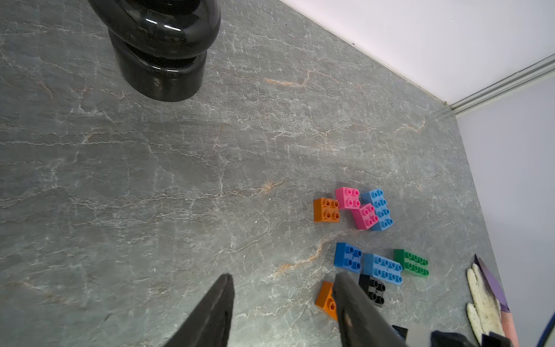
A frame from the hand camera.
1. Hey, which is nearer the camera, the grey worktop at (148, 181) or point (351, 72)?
Of the grey worktop at (148, 181) and point (351, 72), the camera is closer to the grey worktop at (148, 181).
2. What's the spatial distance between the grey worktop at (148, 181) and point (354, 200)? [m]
The distance separating the grey worktop at (148, 181) and point (354, 200) is roughly 0.285 meters.
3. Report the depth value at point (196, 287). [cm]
The estimated depth of point (196, 287) from the camera is 21.0 centimeters.
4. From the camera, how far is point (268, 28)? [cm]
The depth of point (268, 28) is 35.9 centimeters.
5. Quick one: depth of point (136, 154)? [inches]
Point (136, 154) sits 8.5 inches from the camera.
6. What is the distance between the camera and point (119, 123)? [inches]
In camera coordinates, point (119, 123) has a depth of 8.5 inches.
